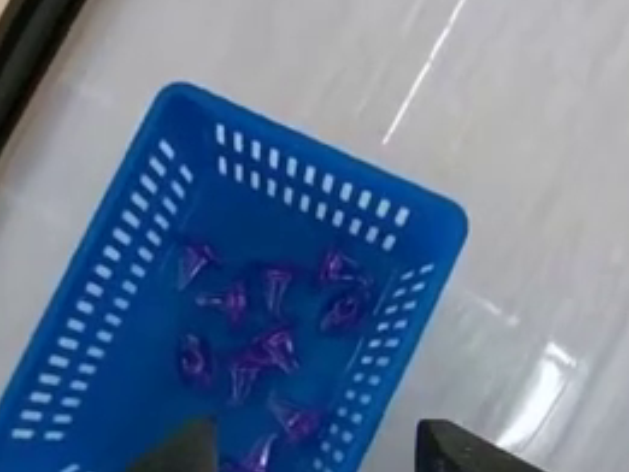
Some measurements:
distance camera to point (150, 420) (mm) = 296
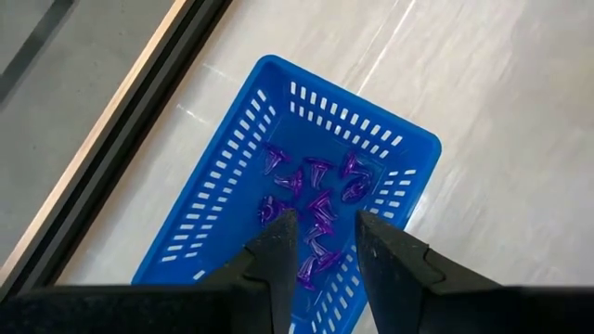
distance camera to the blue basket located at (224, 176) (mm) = 191
